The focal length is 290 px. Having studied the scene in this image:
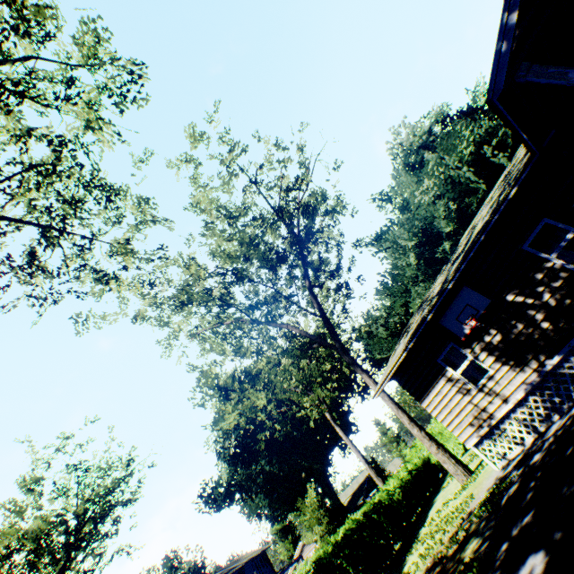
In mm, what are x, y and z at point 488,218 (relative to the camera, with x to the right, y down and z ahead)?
(6380, -2174, 9094)

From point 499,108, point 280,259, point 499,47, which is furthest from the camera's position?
point 280,259

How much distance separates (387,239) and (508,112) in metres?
34.5

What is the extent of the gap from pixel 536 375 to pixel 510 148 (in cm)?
2614

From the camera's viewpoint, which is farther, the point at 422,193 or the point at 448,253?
the point at 422,193

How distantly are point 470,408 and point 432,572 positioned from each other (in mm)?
5262

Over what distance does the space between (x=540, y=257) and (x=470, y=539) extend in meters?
8.06

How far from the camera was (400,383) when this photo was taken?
500 inches

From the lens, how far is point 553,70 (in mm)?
4754

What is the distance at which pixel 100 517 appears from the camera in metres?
32.6

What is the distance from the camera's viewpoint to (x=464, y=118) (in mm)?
34844

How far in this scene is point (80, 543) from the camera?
3156 centimetres

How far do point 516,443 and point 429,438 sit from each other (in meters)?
4.39

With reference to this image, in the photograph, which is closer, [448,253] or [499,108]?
[499,108]

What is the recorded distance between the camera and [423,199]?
3259 cm

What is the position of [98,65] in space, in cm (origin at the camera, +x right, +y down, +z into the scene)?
(-731, -859, 1111)

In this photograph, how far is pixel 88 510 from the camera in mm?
33625

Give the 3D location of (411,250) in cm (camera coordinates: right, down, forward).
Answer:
(1293, -378, 2988)

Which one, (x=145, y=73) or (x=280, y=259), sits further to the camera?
(x=280, y=259)

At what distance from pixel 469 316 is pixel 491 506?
5268 mm

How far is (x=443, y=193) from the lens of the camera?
92.4ft

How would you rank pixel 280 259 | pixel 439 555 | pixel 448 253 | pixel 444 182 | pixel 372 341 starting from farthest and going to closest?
pixel 372 341
pixel 444 182
pixel 448 253
pixel 280 259
pixel 439 555

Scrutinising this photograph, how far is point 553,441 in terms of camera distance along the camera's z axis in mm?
7516
